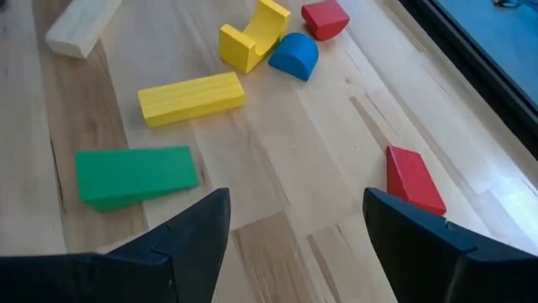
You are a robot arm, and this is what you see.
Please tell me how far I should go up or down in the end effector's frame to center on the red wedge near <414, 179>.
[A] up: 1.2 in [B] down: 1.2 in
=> [B] down: 1.2 in
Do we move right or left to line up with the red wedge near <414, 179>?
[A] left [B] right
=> [B] right
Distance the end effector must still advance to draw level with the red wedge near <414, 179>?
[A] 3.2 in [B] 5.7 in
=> [A] 3.2 in
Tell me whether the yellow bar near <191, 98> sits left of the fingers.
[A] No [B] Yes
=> [B] Yes
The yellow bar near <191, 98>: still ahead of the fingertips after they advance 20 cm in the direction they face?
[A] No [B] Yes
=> [A] No
